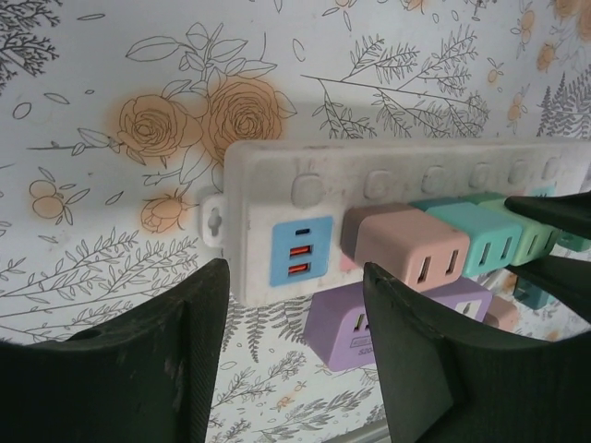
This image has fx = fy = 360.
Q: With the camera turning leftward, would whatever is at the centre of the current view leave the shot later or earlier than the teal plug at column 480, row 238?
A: later
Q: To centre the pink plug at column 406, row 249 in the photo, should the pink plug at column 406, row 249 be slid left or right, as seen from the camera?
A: left
